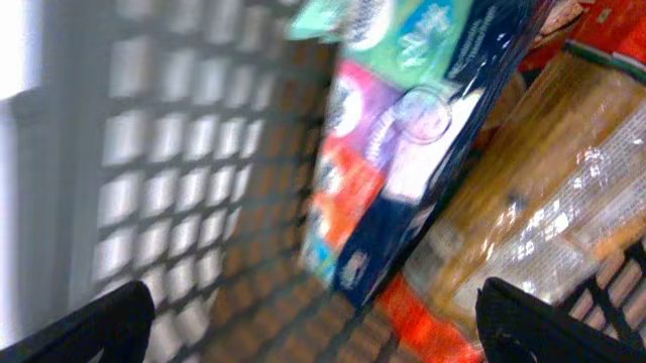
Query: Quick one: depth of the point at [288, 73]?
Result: 9.7 in
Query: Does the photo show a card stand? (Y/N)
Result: N
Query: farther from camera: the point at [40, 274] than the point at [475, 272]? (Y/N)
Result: N
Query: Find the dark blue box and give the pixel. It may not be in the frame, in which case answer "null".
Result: [405, 151]
